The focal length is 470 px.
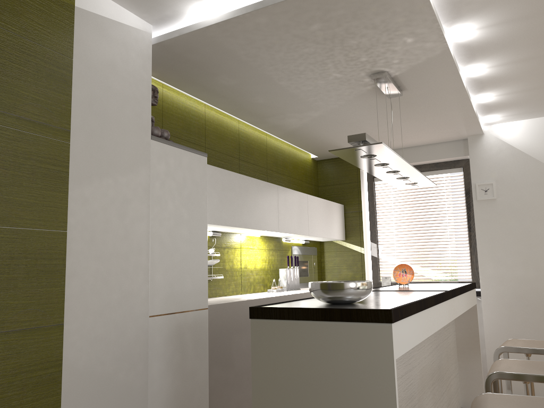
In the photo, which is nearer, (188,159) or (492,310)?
(188,159)

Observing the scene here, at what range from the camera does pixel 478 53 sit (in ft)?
10.8

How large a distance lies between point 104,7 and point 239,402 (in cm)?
261

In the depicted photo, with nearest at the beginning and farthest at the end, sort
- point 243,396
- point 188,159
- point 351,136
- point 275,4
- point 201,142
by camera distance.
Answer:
point 275,4 → point 351,136 → point 188,159 → point 243,396 → point 201,142

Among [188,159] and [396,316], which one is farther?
[188,159]

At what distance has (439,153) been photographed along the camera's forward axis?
5.30 meters

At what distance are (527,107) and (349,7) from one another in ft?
9.15

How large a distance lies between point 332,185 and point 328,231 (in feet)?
2.75

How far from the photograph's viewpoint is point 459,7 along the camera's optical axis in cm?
268

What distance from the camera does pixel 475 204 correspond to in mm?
4960

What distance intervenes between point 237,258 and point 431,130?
2382 mm

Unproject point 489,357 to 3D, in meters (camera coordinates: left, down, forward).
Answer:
(-2.19, 1.55, 4.74)

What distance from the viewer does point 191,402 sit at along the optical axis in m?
2.80

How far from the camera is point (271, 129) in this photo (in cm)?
465

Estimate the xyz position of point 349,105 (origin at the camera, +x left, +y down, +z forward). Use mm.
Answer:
(-657, -838, 4006)

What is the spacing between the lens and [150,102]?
272 cm

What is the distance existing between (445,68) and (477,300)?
2.73 metres

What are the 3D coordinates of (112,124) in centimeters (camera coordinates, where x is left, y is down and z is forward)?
(83, -41, 245)

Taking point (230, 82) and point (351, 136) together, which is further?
point (230, 82)

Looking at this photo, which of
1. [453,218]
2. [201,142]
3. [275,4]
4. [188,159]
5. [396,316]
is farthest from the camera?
[453,218]

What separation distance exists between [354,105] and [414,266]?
2362 mm

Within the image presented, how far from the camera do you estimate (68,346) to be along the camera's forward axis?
2112mm

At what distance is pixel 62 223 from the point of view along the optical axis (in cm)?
214
